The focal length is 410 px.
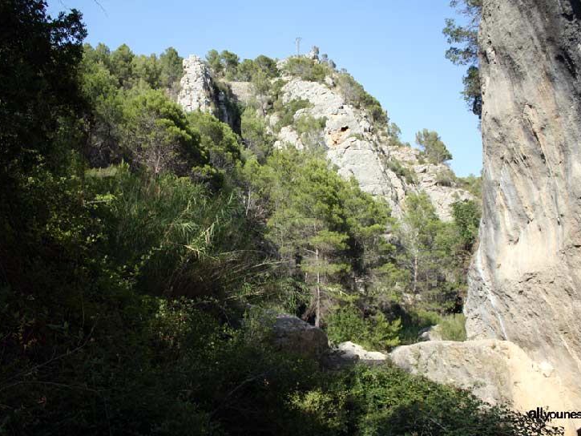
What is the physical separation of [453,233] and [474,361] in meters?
16.2

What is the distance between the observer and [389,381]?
6.94 m

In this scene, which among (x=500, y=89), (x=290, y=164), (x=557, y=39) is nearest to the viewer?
(x=557, y=39)

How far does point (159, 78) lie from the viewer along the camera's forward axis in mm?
34766

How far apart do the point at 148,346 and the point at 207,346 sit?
0.69m

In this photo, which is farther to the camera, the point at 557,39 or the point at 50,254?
the point at 557,39

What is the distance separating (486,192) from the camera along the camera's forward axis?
8706 millimetres

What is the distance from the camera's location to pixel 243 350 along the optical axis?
16.9ft

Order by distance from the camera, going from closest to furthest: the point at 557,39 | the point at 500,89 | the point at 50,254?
the point at 50,254, the point at 557,39, the point at 500,89

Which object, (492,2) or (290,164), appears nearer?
(492,2)

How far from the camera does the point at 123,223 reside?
580cm

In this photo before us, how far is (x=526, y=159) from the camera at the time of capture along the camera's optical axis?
697 cm

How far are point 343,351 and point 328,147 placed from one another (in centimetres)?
2953

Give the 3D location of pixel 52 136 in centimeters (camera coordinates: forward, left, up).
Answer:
(440, 251, 86)

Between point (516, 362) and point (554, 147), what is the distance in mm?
3667

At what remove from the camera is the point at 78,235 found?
4.29 metres

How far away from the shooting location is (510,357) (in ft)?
23.7

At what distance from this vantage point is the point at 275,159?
22543 millimetres

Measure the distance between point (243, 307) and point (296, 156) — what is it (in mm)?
21001

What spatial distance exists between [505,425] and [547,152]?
3933mm

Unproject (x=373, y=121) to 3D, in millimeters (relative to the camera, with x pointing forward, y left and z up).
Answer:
(46852, -9383, 10973)

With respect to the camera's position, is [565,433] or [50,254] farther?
[565,433]

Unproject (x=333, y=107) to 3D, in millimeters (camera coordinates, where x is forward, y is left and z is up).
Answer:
(41166, -4320, 10988)
